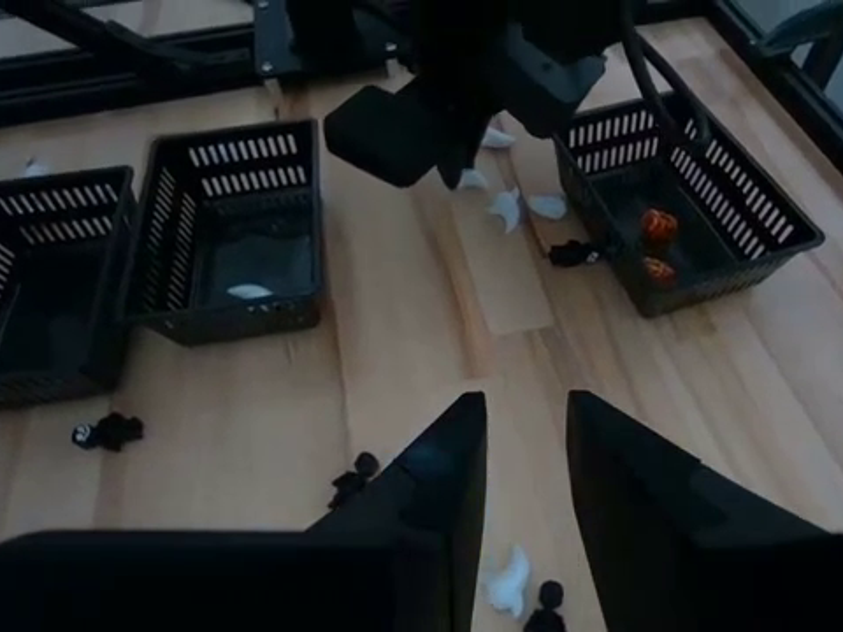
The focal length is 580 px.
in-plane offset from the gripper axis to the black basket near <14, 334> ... 30.1 centimetres to the left / 8.2 centimetres down.
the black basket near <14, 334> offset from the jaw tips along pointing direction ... 24.0 centimetres.
